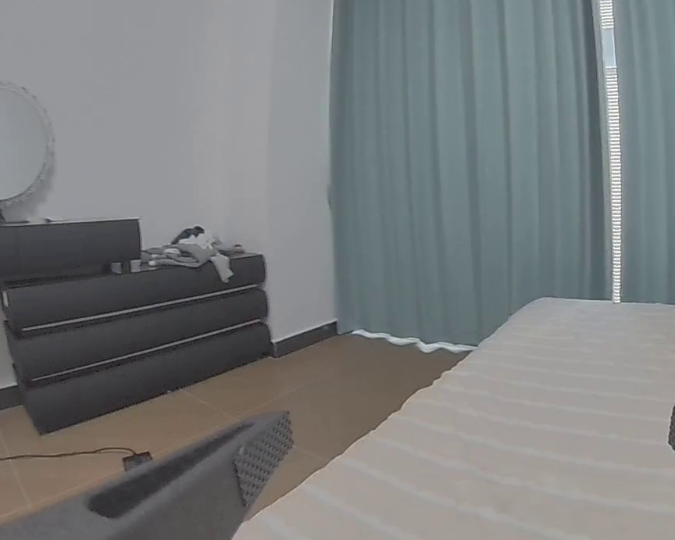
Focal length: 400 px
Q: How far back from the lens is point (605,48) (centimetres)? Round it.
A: Roughly 133 centimetres.
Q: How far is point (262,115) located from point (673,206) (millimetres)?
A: Roughly 2023 millimetres.
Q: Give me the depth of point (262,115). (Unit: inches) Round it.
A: Roughly 81 inches.
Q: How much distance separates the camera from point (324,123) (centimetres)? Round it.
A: Roughly 235 centimetres.
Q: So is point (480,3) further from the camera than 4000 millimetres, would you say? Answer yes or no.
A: No.
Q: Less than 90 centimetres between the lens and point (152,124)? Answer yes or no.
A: No.
